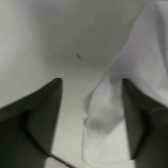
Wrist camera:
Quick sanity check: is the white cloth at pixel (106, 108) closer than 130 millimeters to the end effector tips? Yes
